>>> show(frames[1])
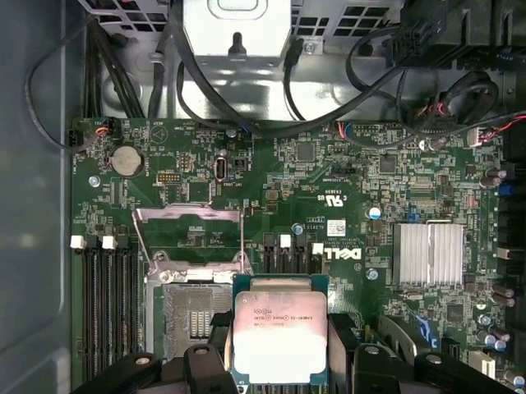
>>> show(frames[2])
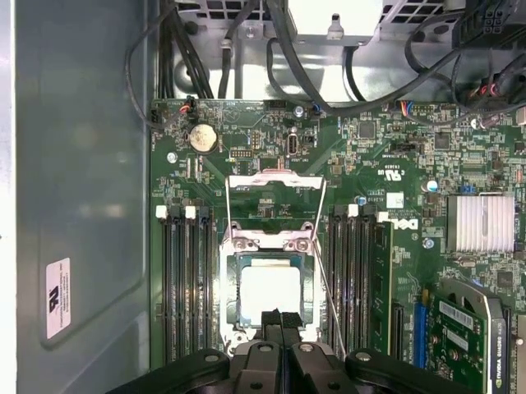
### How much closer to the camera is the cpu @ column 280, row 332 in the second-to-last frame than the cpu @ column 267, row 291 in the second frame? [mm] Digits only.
96

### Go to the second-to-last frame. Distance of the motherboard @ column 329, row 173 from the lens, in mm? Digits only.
231

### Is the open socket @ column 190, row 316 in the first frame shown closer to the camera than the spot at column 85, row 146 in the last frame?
nope

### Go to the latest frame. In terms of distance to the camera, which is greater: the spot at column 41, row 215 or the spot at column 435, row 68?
spot at column 435, row 68

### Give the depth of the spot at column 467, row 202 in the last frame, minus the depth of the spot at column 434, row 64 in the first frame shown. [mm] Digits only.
59

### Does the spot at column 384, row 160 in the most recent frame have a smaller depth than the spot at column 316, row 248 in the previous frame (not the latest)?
nope

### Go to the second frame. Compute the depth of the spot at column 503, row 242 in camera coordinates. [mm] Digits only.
243

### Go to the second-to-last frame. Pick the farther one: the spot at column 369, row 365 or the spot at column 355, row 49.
spot at column 355, row 49

